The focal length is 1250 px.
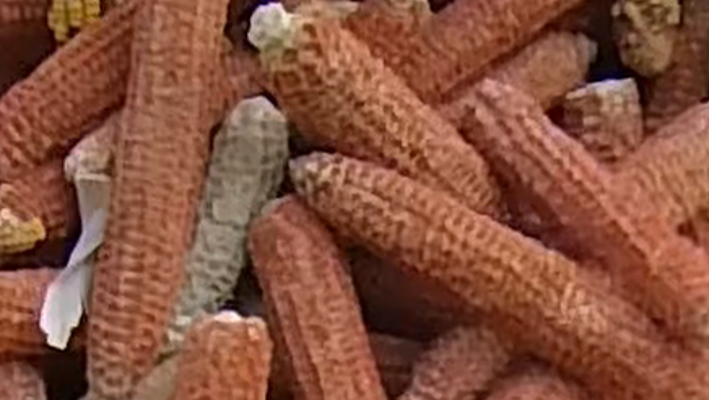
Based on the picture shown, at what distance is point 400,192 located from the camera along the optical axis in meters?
0.443

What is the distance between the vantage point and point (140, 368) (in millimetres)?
430

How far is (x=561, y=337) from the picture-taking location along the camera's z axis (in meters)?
0.433

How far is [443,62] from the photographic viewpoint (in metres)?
0.507

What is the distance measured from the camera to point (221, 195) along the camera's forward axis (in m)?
0.463

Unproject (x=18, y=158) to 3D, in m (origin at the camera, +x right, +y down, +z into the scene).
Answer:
(-0.124, -0.016, 0.456)

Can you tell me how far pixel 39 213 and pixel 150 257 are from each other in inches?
1.95

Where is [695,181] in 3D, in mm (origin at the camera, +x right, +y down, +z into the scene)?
(126, -6, 489)

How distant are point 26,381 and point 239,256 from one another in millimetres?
90

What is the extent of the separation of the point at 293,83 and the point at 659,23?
179 millimetres

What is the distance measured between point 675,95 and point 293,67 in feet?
0.633

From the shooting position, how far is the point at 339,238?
0.450 m

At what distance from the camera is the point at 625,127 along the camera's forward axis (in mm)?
519

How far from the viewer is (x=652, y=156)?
494mm

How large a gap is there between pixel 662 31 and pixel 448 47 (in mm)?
90

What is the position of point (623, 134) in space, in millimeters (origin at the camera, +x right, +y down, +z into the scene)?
(106, -26, 519)

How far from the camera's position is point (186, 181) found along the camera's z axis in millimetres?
439

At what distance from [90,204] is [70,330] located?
49 mm
